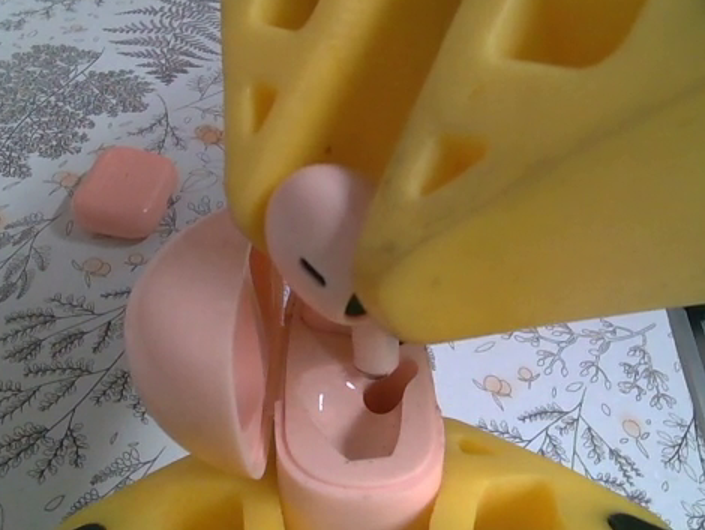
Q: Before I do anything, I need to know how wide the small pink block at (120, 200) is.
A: 4.3 cm
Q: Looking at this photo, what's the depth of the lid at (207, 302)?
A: 6.5 cm
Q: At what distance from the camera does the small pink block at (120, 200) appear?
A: 29.5 cm
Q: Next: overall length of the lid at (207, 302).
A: 3.0 cm
